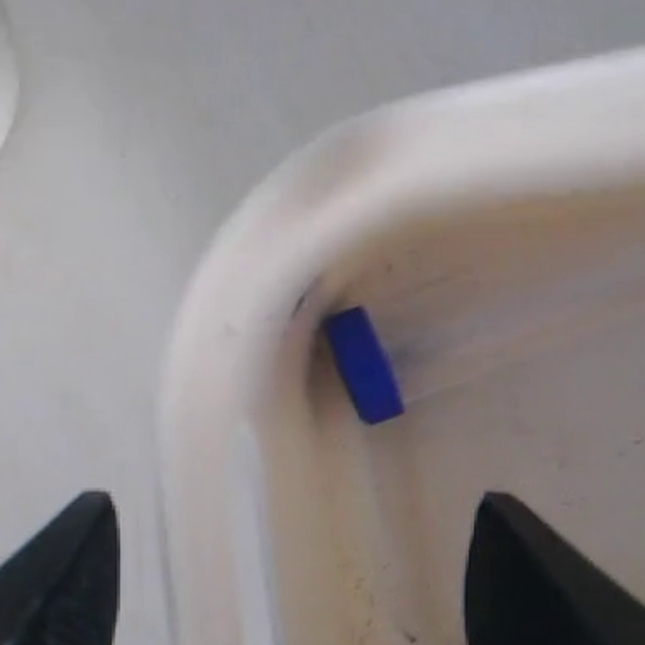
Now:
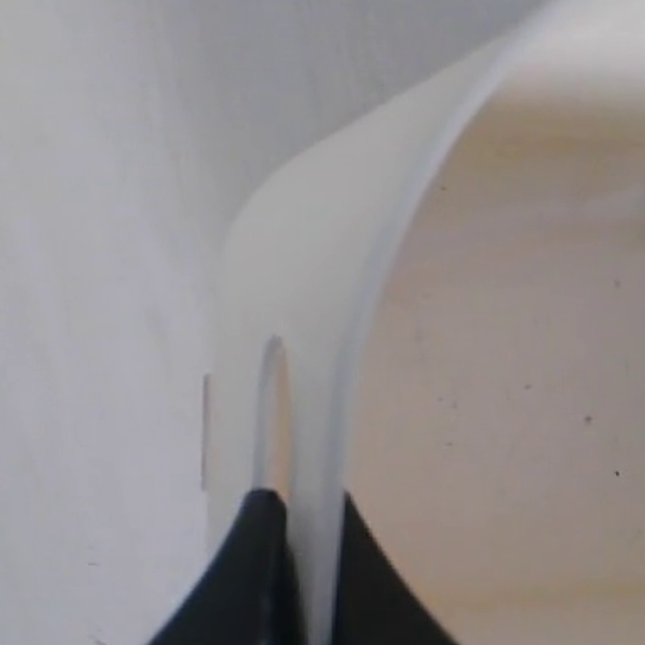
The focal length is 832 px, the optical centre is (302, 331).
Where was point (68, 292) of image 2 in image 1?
[170, 465]
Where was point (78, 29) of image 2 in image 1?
[135, 225]
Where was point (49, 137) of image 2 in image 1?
[128, 327]
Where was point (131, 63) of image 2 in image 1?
[186, 243]
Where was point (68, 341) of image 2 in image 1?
[178, 512]
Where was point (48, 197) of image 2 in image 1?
[136, 381]
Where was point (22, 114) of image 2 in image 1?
[101, 311]
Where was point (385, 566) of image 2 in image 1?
on the gripper
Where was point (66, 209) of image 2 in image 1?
[154, 388]
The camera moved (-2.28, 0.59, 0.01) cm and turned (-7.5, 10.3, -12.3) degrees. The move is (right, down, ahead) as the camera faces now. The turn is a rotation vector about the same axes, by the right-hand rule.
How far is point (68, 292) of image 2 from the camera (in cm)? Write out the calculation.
In image 1: (170, 465)
Lens distortion: small
Without the rotation = (170, 465) rotated by (7.5, -10.3, 12.3) degrees = (-2, 311)
Parallax in x = -2 − 68 = -70 px
Pixels from centre = -2 − 302 = -304 px
Depth = (focal length × move right − pixels from centre × move ahead) ÷ parallax = (832 × (-2.28) − (-304) × 0.01) ÷ (-70) = (-1896.96 − (-3.04)) ÷ (-70) = -1893.92 ÷ (-70) = 27.1 cm
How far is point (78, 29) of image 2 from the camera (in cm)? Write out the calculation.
In image 1: (135, 225)
Lens distortion: small
Without the rotation = (135, 225) rotated by (7.5, -10.3, 12.3) degrees = (7, 50)
Parallax in x = 7 − 78 = -71 px
Pixels from centre = 7 − 302 = -295 px
Depth = (focal length × move right − pixels from centre × move ahead) ÷ parallax = (832 × (-2.28) − (-295) × 0.01) ÷ (-71) = (-1896.96 − (-2.95)) ÷ (-71) = -1894.01 ÷ (-71) = 26.7 cm
